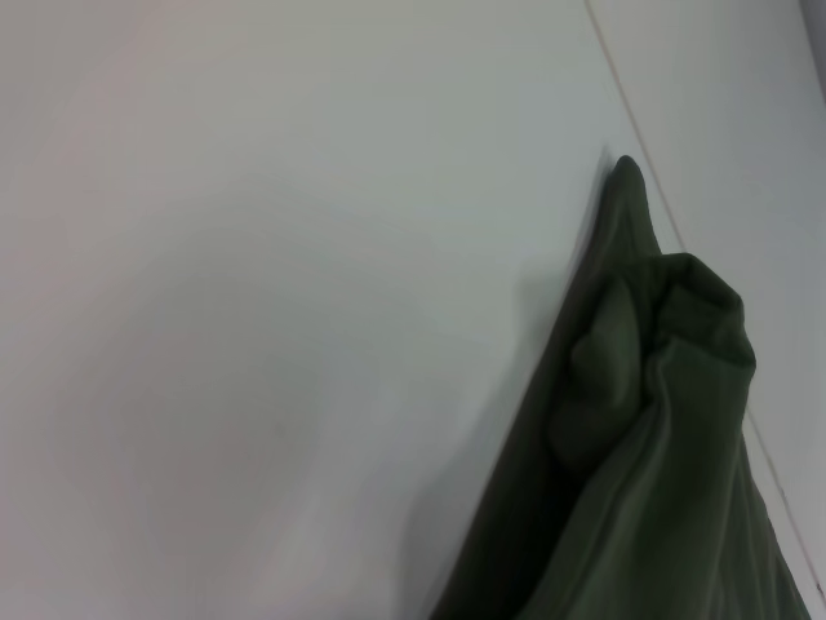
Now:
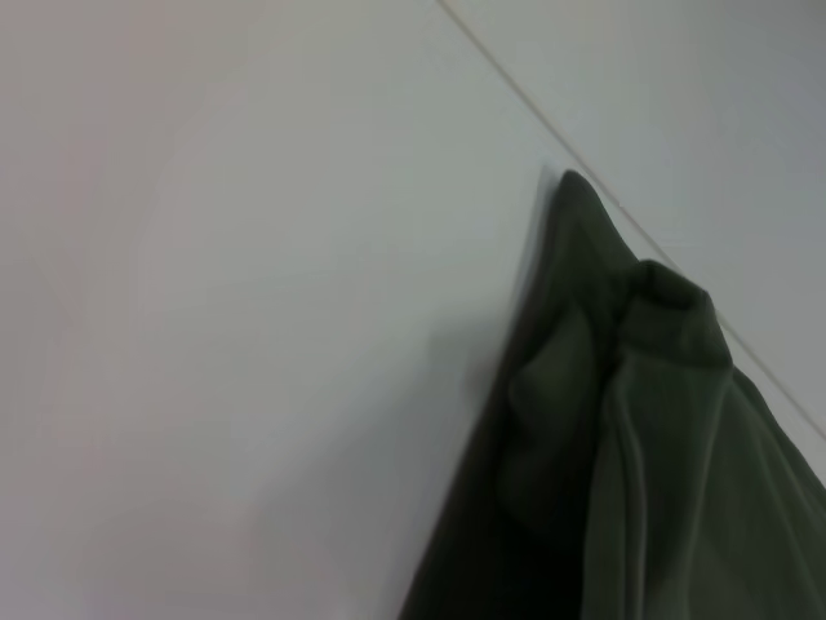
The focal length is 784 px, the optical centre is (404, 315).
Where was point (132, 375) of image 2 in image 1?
[331, 149]
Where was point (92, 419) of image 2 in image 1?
[302, 172]
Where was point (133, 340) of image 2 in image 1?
[334, 121]
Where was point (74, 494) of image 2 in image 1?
[285, 226]
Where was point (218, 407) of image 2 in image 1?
[381, 204]
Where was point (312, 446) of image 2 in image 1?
[435, 267]
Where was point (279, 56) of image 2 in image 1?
out of view
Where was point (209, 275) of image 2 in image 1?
[388, 93]
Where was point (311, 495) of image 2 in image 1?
[429, 305]
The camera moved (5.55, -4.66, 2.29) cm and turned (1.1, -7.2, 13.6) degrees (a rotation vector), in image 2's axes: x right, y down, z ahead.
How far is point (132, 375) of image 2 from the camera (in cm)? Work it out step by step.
Match in image 1: (331, 149)
Lens distortion: small
With the camera's turn undone = (331, 149) rotated by (-1.1, 7.2, -13.6) degrees = (394, 176)
Disparity in x = 394 - 132 = 262 px
Pixels from centre = 394 - 404 = -10 px
Depth = (focal length * move right - pixels from centre * move ahead) / disparity = (784 * 5.55 - (-10) * 2.29) / 262 = (4351.2 - (-22.9)) / 262 = 4374.1 / 262 = 16.7 cm
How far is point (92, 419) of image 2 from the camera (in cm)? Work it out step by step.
Match in image 1: (302, 172)
Lens distortion: small
With the camera's turn undone = (302, 172) rotated by (-1.1, 7.2, -13.6) degrees = (372, 205)
Disparity in x = 372 - 92 = 280 px
Pixels from centre = 372 - 404 = -32 px
Depth = (focal length * move right - pixels from centre * move ahead) / disparity = (784 * 5.55 - (-32) * 2.29) / 280 = (4351.2 - (-73.28)) / 280 = 4424.48 / 280 = 15.8 cm
